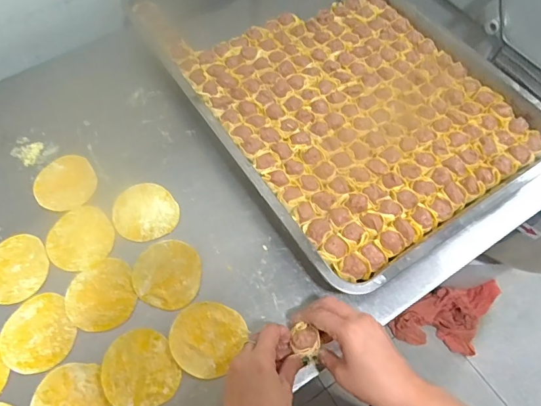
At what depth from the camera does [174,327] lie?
45.1 centimetres

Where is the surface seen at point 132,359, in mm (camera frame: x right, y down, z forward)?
(-151, 171, 436)

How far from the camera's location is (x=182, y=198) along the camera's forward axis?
529 mm

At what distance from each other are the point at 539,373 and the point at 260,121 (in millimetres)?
1170

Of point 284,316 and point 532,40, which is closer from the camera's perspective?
point 284,316

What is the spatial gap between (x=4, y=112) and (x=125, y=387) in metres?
0.435

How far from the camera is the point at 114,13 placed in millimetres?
689

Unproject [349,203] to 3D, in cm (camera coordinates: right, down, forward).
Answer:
(9.6, 0.1, 50.6)

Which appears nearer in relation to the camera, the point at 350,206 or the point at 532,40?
the point at 350,206

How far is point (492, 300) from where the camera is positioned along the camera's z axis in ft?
4.187

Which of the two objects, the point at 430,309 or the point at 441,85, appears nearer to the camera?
the point at 441,85

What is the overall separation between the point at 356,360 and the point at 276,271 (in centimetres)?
15.2

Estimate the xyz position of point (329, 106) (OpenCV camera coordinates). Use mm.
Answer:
(83, -137, 580)

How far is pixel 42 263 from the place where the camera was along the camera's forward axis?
1.568 ft

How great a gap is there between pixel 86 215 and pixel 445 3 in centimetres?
77.1

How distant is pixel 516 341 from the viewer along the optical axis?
4.035ft

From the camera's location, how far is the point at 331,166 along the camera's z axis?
532mm

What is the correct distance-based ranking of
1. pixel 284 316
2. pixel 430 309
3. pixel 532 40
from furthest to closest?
pixel 430 309 → pixel 532 40 → pixel 284 316

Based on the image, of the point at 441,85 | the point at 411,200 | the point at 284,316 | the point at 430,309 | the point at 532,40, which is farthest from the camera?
the point at 430,309

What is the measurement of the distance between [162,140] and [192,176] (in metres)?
0.076

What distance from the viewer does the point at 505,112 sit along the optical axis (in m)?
0.579

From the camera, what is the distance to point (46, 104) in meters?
0.593

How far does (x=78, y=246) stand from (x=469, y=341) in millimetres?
1140
